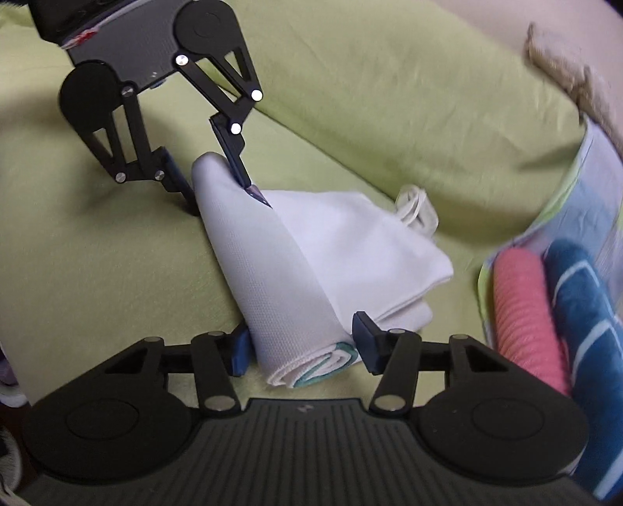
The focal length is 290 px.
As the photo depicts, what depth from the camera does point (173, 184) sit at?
0.192 meters

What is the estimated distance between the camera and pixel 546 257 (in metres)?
0.390

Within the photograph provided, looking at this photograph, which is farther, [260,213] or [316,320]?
[260,213]

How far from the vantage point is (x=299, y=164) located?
40.4 centimetres

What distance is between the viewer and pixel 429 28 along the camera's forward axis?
1.378 feet

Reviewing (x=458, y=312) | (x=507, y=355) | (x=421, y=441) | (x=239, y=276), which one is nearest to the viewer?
(x=421, y=441)

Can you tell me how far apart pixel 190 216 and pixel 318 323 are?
12.8cm

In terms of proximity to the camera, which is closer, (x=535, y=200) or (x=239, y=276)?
(x=239, y=276)

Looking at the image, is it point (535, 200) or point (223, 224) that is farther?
point (535, 200)

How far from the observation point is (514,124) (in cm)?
39.8

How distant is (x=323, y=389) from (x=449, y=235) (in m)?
0.502

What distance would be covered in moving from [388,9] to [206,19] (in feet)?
1.713

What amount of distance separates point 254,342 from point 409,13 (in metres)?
0.663

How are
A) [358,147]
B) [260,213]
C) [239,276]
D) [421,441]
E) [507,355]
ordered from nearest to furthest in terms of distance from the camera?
[421,441] → [239,276] → [260,213] → [507,355] → [358,147]

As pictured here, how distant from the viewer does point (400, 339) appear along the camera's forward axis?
0.295 feet

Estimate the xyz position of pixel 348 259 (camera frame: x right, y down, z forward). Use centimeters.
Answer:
(3.0, 0.6, 19.9)

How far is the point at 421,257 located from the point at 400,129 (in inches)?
14.41

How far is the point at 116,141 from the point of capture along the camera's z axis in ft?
0.510

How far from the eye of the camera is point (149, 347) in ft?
0.259

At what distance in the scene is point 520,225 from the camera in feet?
1.450

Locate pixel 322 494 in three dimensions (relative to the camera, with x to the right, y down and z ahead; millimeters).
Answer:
(3, 39, 34)

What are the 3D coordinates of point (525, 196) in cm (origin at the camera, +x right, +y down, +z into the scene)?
(41.1, -10.0, 42.0)

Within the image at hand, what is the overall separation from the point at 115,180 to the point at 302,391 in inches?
7.03
